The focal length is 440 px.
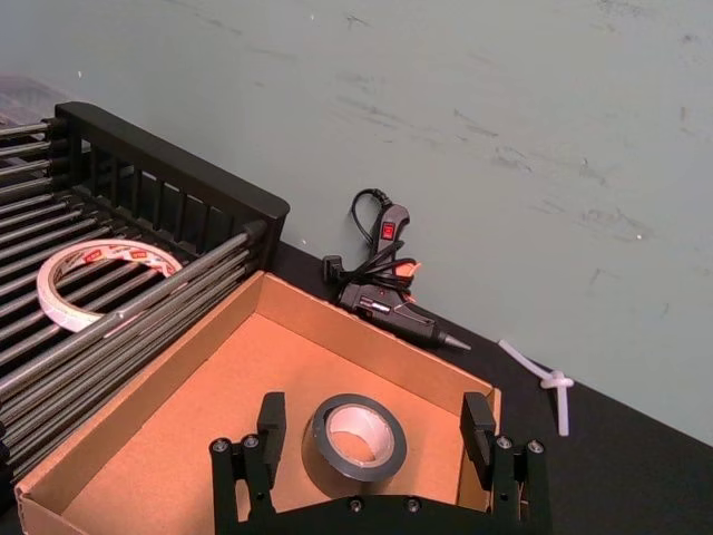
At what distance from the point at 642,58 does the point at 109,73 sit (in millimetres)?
484

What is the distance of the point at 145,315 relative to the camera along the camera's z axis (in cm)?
23.4

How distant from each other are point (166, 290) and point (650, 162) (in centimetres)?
34.4

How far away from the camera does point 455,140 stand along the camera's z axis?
362 millimetres

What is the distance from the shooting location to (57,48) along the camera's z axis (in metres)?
0.464

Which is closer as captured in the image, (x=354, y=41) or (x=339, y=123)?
(x=354, y=41)

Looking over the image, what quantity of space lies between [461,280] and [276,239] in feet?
0.590

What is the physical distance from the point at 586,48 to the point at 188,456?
0.371m

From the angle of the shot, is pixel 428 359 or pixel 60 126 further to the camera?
pixel 60 126

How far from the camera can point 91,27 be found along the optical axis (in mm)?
438

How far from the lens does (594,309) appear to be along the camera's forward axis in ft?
1.262

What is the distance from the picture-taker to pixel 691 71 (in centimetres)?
29.2

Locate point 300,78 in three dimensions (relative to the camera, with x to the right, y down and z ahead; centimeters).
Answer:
(-5.2, -17.2, 38.4)

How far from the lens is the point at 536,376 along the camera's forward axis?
40.9 cm

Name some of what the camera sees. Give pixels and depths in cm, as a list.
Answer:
- silver tape (357,443): 28.9 cm

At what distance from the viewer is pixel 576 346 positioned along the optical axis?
40.5 centimetres

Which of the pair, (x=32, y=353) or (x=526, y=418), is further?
(x=526, y=418)

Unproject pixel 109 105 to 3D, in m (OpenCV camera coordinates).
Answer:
(-0.271, -0.183, 0.471)
